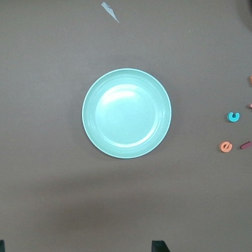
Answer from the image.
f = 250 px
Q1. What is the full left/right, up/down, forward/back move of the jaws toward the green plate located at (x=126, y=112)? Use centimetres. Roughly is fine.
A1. right: 8 / up: 12 / forward: 42

